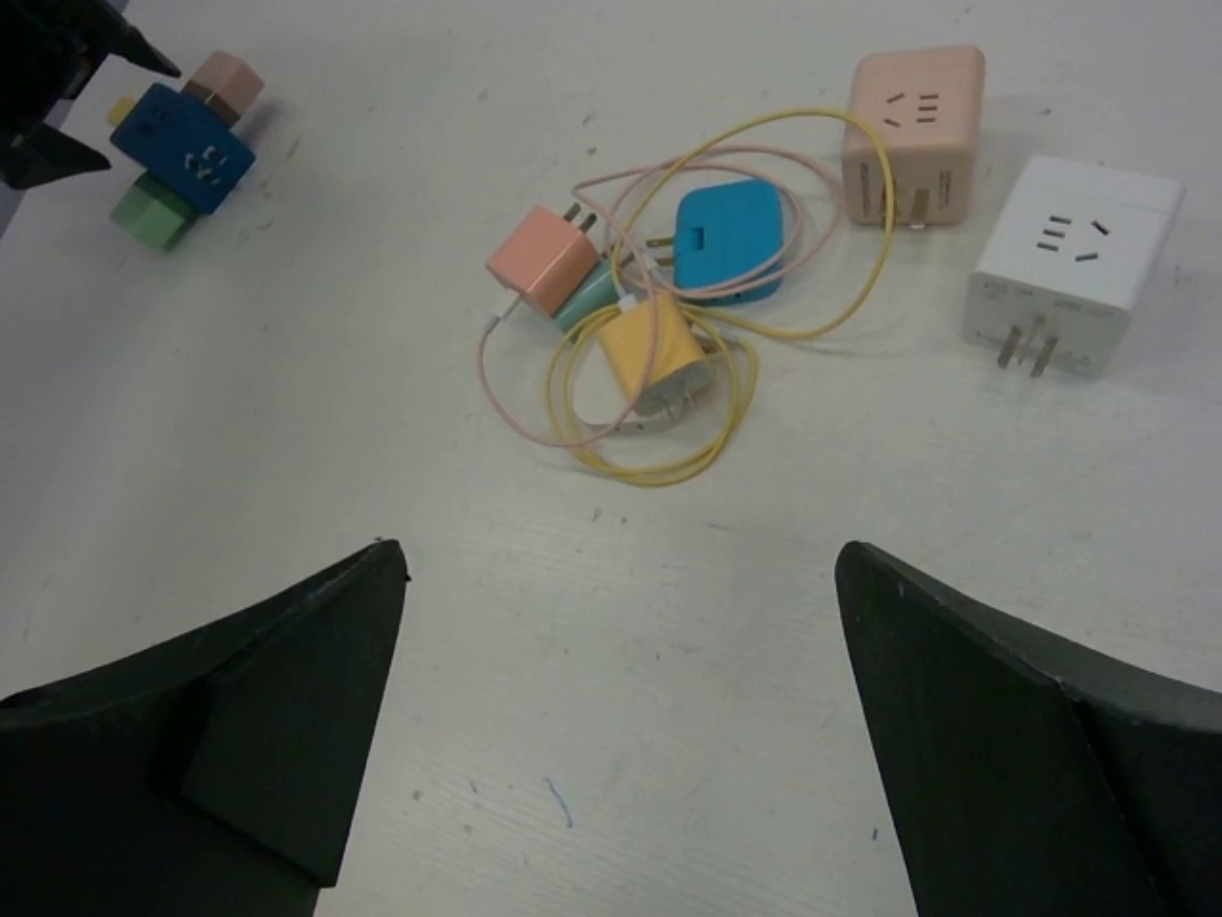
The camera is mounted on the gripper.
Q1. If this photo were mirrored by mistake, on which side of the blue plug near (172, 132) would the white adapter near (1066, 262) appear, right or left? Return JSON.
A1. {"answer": "left"}

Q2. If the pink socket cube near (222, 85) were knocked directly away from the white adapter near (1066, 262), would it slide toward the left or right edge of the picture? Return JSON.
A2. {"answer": "left"}

